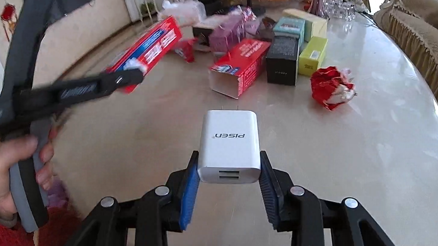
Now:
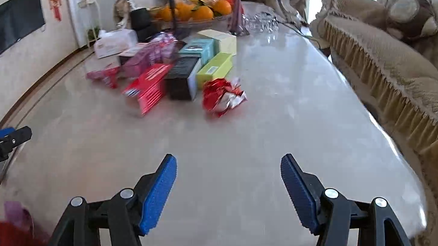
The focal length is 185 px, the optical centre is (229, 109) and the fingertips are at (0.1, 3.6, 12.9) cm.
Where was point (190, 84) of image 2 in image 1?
[296, 68]
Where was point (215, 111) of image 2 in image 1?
[327, 103]
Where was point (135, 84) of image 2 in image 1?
[225, 60]
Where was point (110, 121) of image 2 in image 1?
[190, 99]
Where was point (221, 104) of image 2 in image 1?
[335, 97]
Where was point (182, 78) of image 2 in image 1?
[289, 60]
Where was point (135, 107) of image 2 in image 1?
[230, 86]
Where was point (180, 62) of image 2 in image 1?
[278, 40]
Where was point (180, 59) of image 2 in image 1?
[276, 37]
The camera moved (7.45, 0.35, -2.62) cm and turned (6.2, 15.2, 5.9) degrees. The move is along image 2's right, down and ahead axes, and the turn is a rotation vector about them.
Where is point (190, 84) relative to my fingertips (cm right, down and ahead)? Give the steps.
Match in image 1: (296, 68)
Lens distortion: too large to triangulate
Estimated depth ≈ 25.9 cm
Right of the camera = (x − centre x) × depth ÷ focal length = (190 − 229) × 25.9 ÷ 185 = -5.5 cm
Down from the camera = (y − centre y) × depth ÷ focal length = (84 − 109) × 25.9 ÷ 185 = -3.5 cm
Offset = (right, down, depth) − fingertips = (-5.5, -3.5, 25.9) − (0.1, 3.6, 12.9) = (-5.6, -7.1, 13.0) cm
Between the fingers? no
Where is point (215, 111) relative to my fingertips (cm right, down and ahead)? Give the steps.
Match in image 1: (327, 103)
Lens distortion: too large to triangulate
Estimated depth ≈ 23.7 cm
Right of the camera = (x − centre x) × depth ÷ focal length = (215 − 229) × 23.7 ÷ 185 = -1.8 cm
Down from the camera = (y − centre y) × depth ÷ focal length = (111 − 109) × 23.7 ÷ 185 = 0.3 cm
Offset = (right, down, depth) − fingertips = (-1.8, 0.3, 23.7) − (0.1, 3.6, 12.9) = (-1.9, -3.3, 10.8) cm
Between the fingers? no
